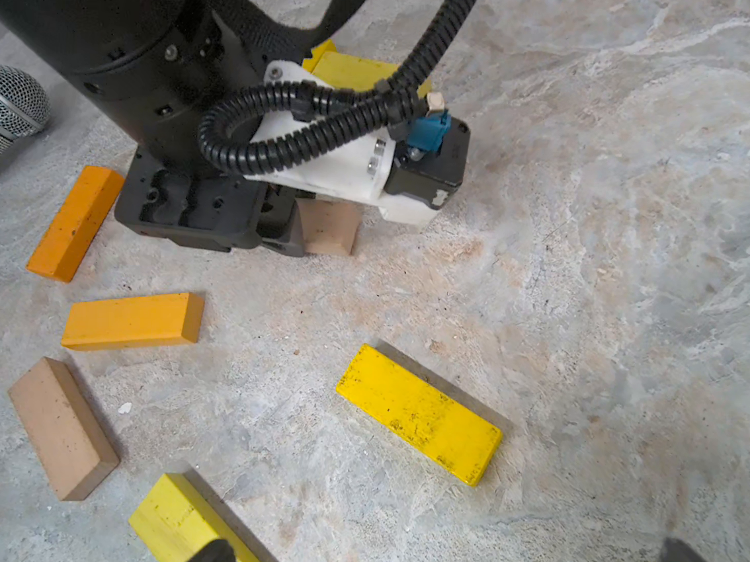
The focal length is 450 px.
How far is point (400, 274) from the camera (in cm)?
28.6
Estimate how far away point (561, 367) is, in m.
0.246
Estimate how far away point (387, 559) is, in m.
0.229
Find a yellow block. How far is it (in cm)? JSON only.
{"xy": [420, 414], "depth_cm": 23.8}
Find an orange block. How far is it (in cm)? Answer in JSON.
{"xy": [63, 246], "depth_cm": 33.2}
